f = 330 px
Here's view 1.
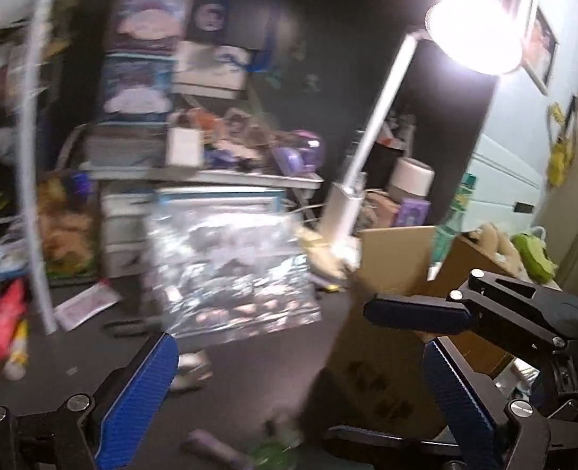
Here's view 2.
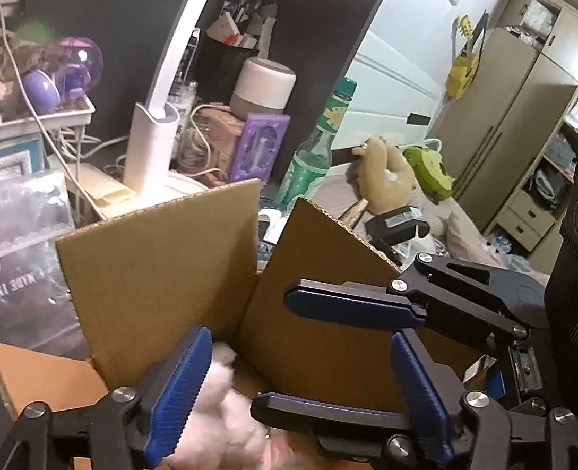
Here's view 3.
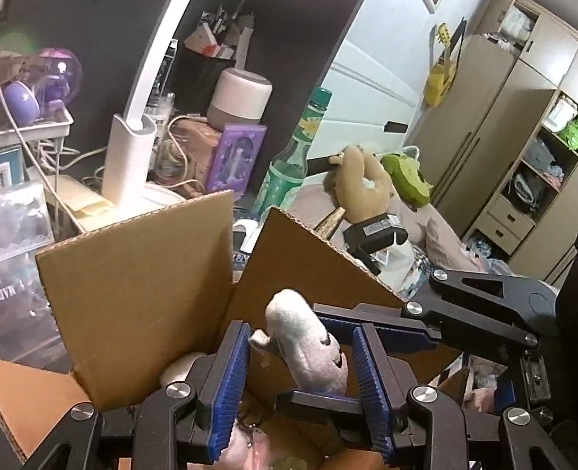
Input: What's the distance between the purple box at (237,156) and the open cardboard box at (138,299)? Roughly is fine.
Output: ~38 centimeters
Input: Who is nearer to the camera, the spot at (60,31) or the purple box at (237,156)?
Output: The spot at (60,31)
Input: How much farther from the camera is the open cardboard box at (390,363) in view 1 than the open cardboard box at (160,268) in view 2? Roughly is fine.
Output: 11 centimeters
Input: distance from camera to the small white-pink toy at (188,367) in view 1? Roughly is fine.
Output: ~28 centimeters
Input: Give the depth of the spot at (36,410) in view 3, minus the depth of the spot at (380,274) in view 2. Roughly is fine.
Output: -10 centimeters
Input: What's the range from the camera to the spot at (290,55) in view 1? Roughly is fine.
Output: ~56 centimeters
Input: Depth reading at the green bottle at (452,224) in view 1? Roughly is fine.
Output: ~56 centimeters
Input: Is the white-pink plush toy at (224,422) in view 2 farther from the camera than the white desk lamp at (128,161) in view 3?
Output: No
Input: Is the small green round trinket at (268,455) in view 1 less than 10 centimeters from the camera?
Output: No
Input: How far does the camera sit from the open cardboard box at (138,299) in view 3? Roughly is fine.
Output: ~17 centimeters
